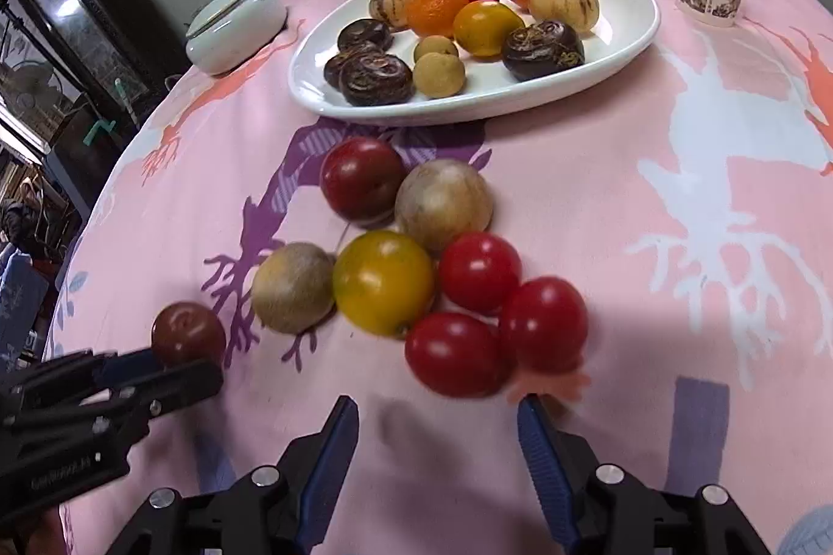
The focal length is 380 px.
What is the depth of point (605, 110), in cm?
16.1
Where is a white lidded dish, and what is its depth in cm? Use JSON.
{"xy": [234, 27], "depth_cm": 29.4}
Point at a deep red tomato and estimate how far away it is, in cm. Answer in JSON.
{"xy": [361, 179], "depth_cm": 14.8}
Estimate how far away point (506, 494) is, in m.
0.119
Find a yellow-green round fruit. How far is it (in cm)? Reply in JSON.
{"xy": [293, 287], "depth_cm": 14.3}
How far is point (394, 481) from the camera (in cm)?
13.2
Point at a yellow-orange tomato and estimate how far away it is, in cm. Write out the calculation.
Pixel: (382, 281)
Edges: (347, 319), (419, 245)
Span in the image = sqrt((419 - 347)^2 + (319 - 245)^2) = 103 px
Actual span ≈ 3.7 cm
Distance = focal length * actual span / span in the image = 380 * 3.7 / 103 = 13.7 cm
